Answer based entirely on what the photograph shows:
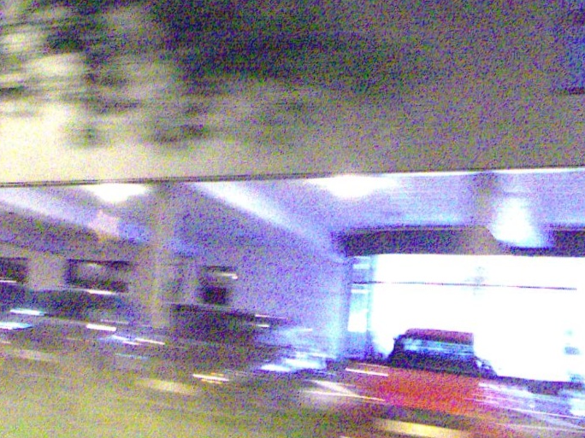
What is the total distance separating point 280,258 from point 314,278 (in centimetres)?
143

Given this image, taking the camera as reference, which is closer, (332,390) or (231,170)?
(231,170)

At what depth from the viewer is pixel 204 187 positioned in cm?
1688

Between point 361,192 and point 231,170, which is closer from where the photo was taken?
point 231,170

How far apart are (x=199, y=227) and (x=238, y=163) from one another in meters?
10.7

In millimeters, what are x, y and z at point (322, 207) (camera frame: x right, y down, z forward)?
(676, -217, 20701)

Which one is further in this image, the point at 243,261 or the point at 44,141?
the point at 243,261

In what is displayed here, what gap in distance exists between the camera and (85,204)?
74.0 ft

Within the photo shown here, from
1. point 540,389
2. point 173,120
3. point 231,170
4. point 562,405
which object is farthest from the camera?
point 540,389

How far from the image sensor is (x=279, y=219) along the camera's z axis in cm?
2084

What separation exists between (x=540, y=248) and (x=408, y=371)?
13.1m

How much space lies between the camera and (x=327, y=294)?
2864 cm

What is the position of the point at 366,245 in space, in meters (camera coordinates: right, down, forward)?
(2.05, 0.76, 24.31)

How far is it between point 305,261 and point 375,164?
1544 centimetres

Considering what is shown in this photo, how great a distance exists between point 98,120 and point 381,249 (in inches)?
659

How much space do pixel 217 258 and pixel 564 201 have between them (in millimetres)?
14860

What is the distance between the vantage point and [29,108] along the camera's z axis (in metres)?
8.11

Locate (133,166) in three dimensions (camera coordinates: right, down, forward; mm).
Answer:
(-3000, -951, 15876)

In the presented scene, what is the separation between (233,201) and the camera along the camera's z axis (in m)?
18.3

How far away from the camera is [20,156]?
17.1 metres

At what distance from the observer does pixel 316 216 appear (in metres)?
22.0

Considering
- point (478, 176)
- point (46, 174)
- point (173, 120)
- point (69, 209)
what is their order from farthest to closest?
point (69, 209), point (46, 174), point (478, 176), point (173, 120)

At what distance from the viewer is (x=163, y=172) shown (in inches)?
613
